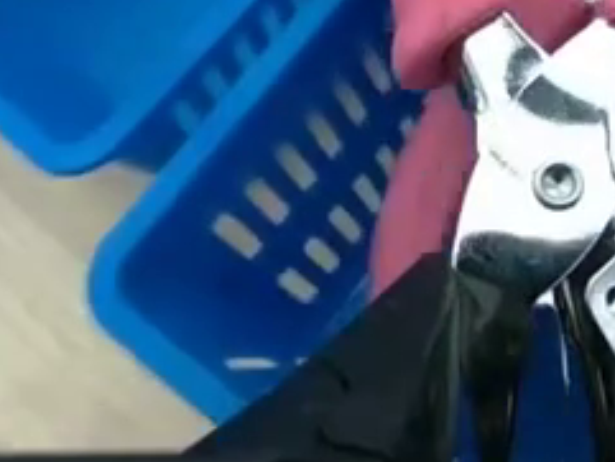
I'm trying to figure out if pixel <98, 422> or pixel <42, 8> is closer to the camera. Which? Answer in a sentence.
The nearer one is pixel <98, 422>.

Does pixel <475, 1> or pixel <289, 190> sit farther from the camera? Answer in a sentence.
That's pixel <289, 190>.

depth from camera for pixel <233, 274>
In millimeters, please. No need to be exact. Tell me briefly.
About 134 mm.

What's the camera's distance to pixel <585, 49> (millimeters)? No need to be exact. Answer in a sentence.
I'd say 97 mm.

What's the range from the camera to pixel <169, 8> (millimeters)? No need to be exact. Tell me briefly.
Roughly 197 mm from the viewpoint.

